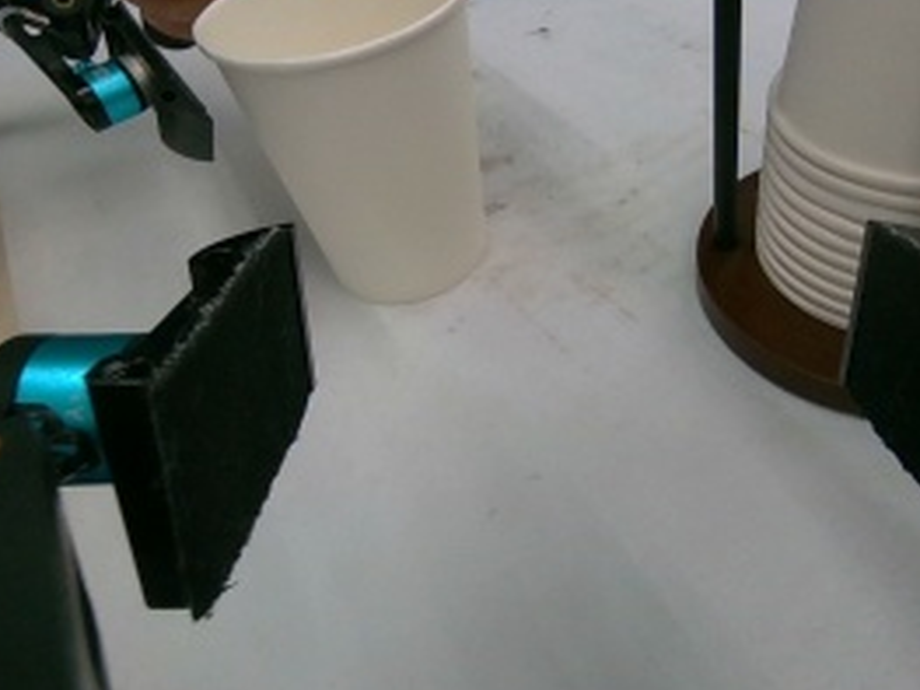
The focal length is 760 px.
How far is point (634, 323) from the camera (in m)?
0.226
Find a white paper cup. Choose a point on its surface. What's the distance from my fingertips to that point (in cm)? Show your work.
Where the fingertips would meet: pixel (577, 368), depth ~ 11.2 cm
White paper cup: pixel (285, 29), depth ~ 23.1 cm
Forward = object depth - fingertip depth = 23.1 - 11.2 = 11.9 cm
Right of the fingertips ~ -7.9 cm
Down from the fingertips ~ -9.4 cm
Total distance = sqrt(forward**2 + right**2 + down**2) = sqrt(11.9**2 + (-7.9)**2 + (-9.4)**2) = 17.1 cm
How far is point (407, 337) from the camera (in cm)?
23.6
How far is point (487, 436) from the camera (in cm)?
20.4
